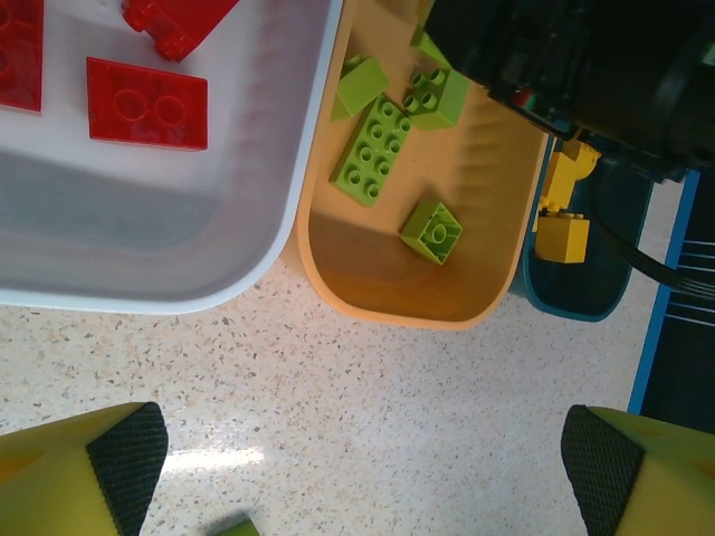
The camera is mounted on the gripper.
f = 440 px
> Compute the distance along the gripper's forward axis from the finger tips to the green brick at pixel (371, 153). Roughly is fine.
0.20 metres
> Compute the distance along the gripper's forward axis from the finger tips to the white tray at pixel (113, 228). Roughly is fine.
0.12 metres
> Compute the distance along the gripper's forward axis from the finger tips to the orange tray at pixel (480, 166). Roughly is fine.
0.25 metres
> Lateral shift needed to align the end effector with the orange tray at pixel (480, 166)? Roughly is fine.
right: 0.08 metres
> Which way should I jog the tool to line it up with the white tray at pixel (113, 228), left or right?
left
